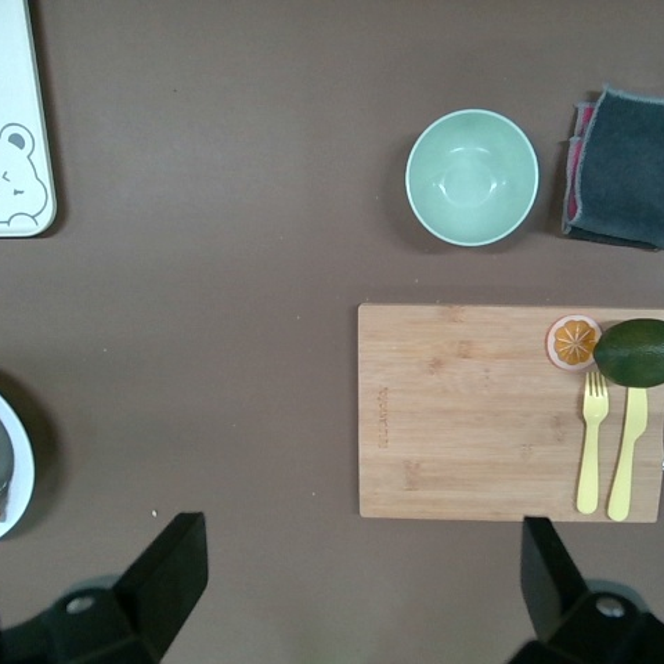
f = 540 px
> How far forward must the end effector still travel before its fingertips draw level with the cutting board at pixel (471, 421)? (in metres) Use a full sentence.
Along the tool axis, the cutting board at pixel (471, 421) sits beyond the tool tip by 0.400 m.
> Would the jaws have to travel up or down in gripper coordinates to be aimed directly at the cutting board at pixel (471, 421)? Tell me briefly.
The gripper should go down.
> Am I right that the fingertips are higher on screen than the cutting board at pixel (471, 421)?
No.
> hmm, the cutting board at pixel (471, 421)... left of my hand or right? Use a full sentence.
From the hand's current position, the cutting board at pixel (471, 421) is to the right.
